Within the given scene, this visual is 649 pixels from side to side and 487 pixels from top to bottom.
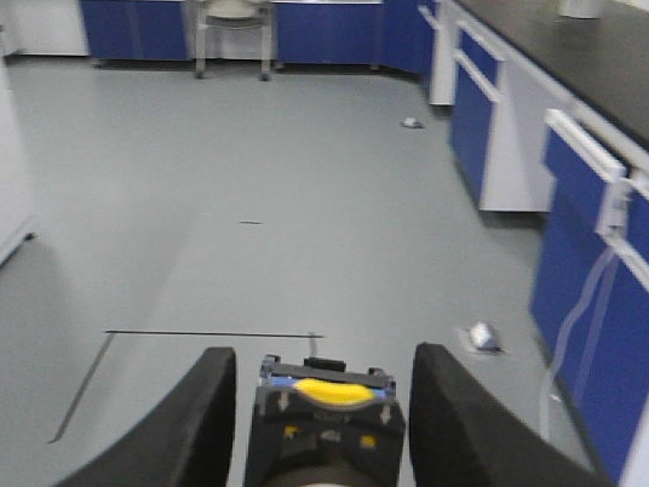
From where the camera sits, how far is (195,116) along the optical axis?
3.705 metres

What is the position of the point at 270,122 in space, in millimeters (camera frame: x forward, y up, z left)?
(3625, 730, 327)

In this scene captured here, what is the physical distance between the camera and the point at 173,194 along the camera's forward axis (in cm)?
272.6

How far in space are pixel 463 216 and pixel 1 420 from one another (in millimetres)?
1834

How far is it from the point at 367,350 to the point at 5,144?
1.487 meters

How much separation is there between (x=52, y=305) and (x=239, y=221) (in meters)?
0.840

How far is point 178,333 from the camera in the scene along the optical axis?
1.738m

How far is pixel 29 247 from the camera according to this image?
7.469 ft

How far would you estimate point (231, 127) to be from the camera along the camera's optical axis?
3.533 metres

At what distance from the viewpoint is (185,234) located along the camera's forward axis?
7.561ft

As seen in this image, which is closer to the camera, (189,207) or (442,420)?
(442,420)

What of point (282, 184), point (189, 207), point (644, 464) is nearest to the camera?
point (644, 464)

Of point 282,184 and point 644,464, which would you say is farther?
point 282,184

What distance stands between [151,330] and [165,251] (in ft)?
1.782

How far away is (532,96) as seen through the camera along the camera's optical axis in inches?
85.46

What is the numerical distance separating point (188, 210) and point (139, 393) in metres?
1.104

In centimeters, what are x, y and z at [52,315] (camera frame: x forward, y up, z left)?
(182.9, -21.9, 82.3)

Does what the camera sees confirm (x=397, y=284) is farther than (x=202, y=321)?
Yes

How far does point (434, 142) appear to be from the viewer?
11.022 feet

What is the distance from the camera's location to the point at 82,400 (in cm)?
150.0

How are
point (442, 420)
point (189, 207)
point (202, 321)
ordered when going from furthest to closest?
point (189, 207) > point (202, 321) > point (442, 420)

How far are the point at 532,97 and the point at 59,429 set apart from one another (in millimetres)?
1837

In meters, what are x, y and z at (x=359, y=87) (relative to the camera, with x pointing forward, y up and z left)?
(4.320, 1.122, -0.247)
